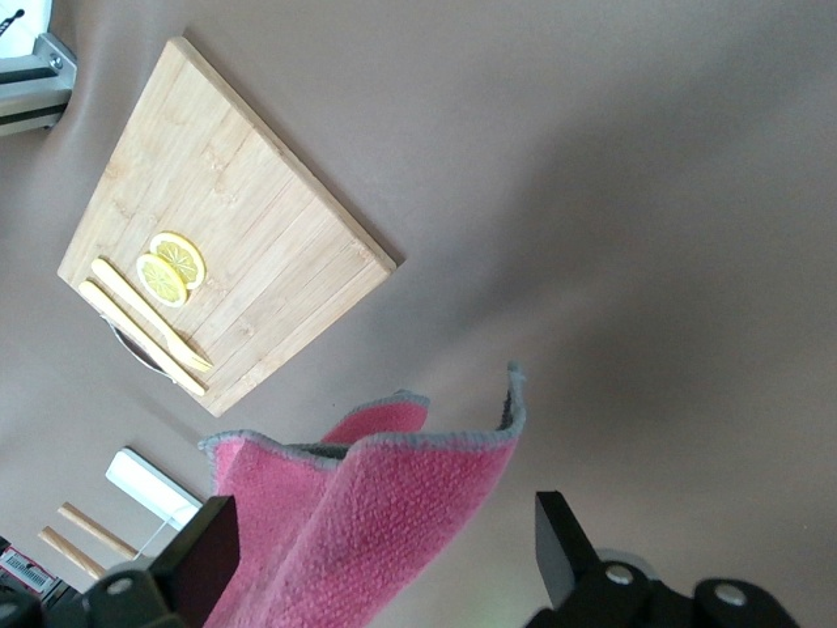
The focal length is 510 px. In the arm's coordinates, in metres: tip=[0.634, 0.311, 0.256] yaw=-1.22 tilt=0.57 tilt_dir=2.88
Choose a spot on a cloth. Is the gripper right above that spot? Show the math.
Cloth: at (353, 525)
Going straight down, the gripper lands at: (388, 500)
Error right in the picture ≈ -0.008 m
Error up in the picture ≈ -0.004 m
Picture right, in the arm's axes = (cos(yaw), sin(yaw)) = (cos(-1.22), sin(-1.22)) = (0.344, -0.939)
Picture up, in the arm's axes = (-sin(yaw), cos(yaw)) = (0.939, 0.344)
Move = error right × picture right + error up × picture up = -0.008 × (0.344, -0.939) + (-0.004) × (0.939, 0.344) = (-0.007, 0.006) m
Target = tip + move = (0.634, 0.311) + (-0.007, 0.006) = (0.627, 0.317) m
Length of the move = √((-0.007)² + 0.006²) = 0.009 m
Lined up (within 0.02 m)? 0.009 < 0.02, so yes
